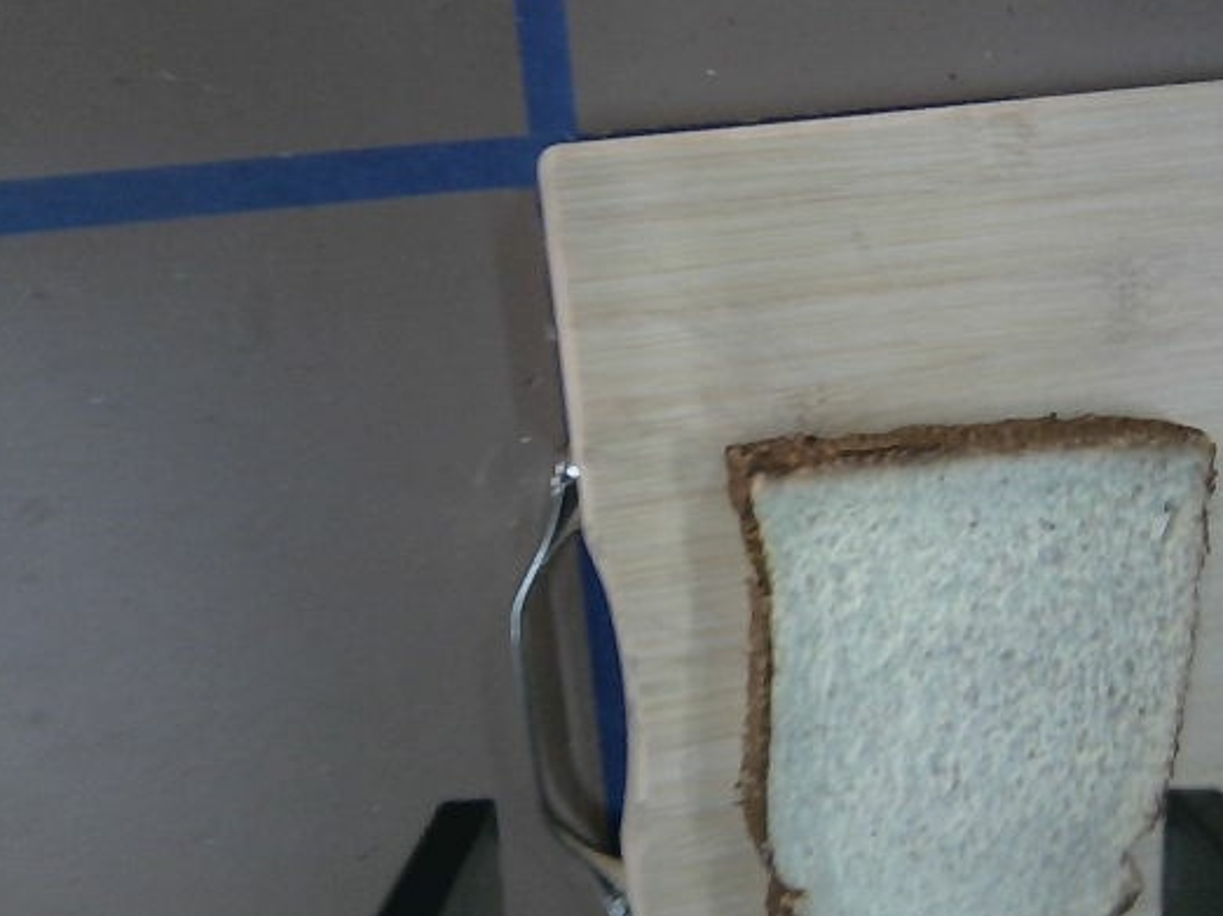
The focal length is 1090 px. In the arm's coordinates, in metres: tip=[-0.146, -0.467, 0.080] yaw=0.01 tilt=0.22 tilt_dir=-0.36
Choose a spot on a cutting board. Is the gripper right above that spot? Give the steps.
Cutting board: pixel (1146, 249)
Going straight down, the gripper lands at: (717, 614)
Error right in the picture ≈ 0.099 m
Error up in the picture ≈ 0.077 m
Picture right, in the arm's axes = (cos(yaw), sin(yaw)) = (cos(0.01), sin(0.01)) = (1.000, 0.010)
Picture up, in the arm's axes = (-sin(yaw), cos(yaw)) = (-0.010, 1.000)
Move = error right × picture right + error up × picture up = 0.099 × (1.000, 0.010) + 0.077 × (-0.010, 1.000) = (0.098, 0.078) m
Target = tip + move = (-0.146, -0.467) + (0.098, 0.078) = (-0.048, -0.389) m
Length of the move = √(0.098² + 0.078²) = 0.125 m
Lined up (within 0.02 m)? 0.125 ≥ 0.02, so no
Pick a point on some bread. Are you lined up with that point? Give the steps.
Bread: pixel (975, 636)
Going straight down, the gripper lands at: (717, 614)
Error right in the picture ≈ 0.055 m
Error up in the picture ≈ -0.006 m
Picture right, in the arm's axes = (cos(yaw), sin(yaw)) = (cos(0.01), sin(0.01)) = (1.000, 0.010)
Picture up, in the arm's axes = (-sin(yaw), cos(yaw)) = (-0.010, 1.000)
Move = error right × picture right + error up × picture up = 0.055 × (1.000, 0.010) + (-0.006) × (-0.010, 1.000) = (0.055, -0.005) m
Target = tip + move = (-0.146, -0.467) + (0.055, -0.005) = (-0.091, -0.472) m
Length of the move = √(0.055² + (-0.005)²) = 0.055 m
Lined up (within 0.02 m)? 0.055 ≥ 0.02, so no
